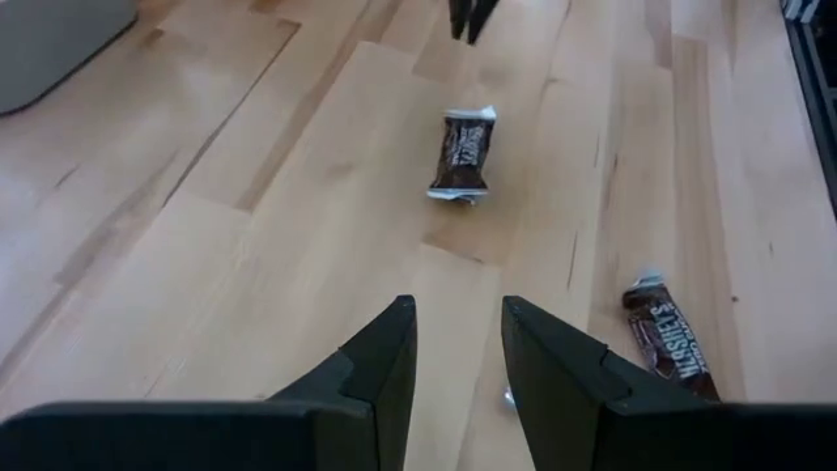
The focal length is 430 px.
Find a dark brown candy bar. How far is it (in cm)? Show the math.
Location: (663, 334)
Endpoints: (642, 354), (692, 331)
Apparent size = sqrt((692 - 642)^2 + (354 - 331)^2) = 55 px
Physical size: about 2.5 cm
Depth = focal length * physical size / apparent size = 430 * 2.5 / 55 = 19.5 cm
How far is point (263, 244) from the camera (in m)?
0.210
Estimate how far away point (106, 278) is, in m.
0.194
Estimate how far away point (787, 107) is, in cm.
30.0
